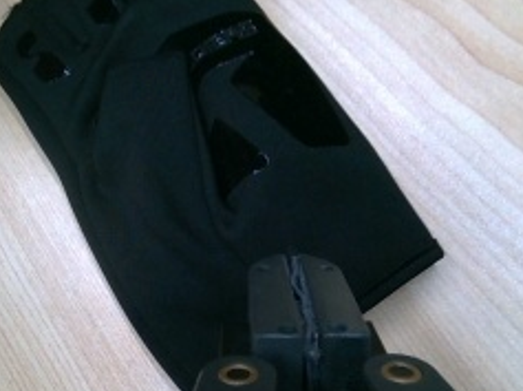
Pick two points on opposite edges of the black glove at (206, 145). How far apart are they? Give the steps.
Actual size ≈ 9.7 cm
Edge pixels: (82, 228), (312, 75)
Size in pixels = √((312 − 82)² + (228 − 75)²) = 276 px
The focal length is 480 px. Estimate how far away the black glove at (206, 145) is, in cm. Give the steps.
Distance = focal length × actual size / size in pixels = 480 × 9.7 / 276 = 16.9 cm
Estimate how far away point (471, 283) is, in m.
0.15
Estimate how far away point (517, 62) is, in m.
0.17
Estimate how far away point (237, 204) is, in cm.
15.4
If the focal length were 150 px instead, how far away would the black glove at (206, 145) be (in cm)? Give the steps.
Distance = focal length × actual size / size in pixels = 150 × 9.7 / 276 = 5.3 cm
